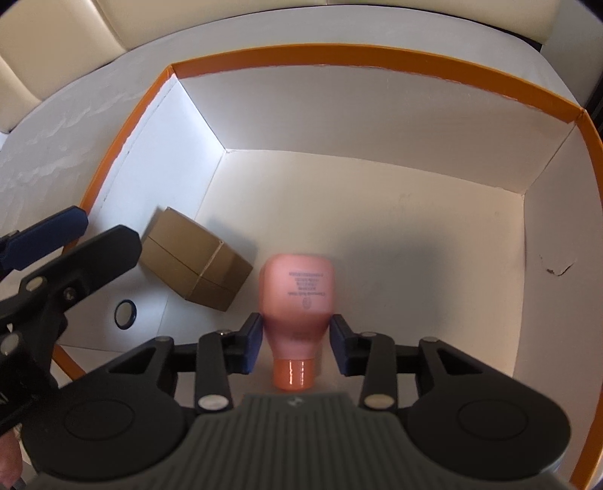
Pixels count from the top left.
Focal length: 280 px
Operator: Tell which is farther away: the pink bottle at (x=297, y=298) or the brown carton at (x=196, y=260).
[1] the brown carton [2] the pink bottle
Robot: [1]
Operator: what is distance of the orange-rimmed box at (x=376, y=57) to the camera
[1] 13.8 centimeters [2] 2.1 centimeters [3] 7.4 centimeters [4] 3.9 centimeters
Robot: [1]
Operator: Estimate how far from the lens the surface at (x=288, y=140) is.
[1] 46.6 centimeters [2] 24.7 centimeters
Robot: [2]
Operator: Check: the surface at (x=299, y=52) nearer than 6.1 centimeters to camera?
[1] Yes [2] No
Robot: [2]
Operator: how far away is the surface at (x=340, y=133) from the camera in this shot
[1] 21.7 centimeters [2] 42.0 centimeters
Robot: [1]
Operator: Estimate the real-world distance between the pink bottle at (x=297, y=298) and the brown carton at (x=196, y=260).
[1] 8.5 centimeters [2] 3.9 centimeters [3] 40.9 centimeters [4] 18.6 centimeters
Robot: [1]
